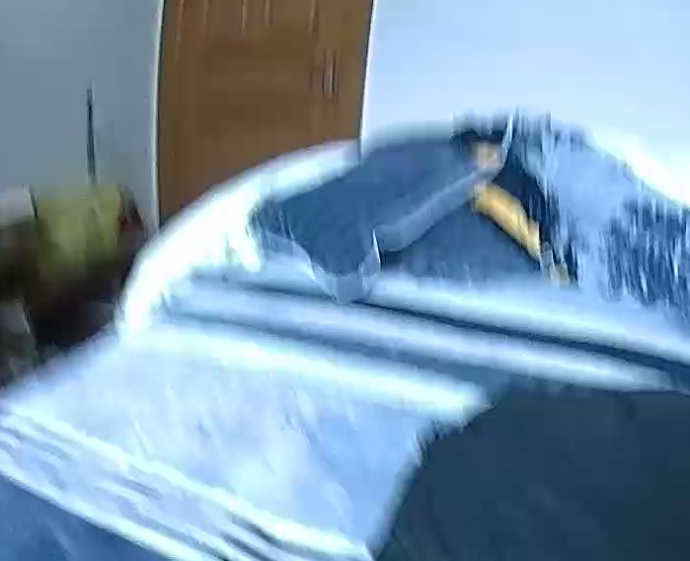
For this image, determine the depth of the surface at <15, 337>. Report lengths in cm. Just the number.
157.7
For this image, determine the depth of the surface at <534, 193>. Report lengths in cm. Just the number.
118.6
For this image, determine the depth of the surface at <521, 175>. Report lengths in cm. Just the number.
120.1
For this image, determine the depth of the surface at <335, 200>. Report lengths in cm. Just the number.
117.7
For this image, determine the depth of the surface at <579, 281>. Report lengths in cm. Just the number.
115.1
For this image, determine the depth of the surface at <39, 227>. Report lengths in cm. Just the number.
165.4
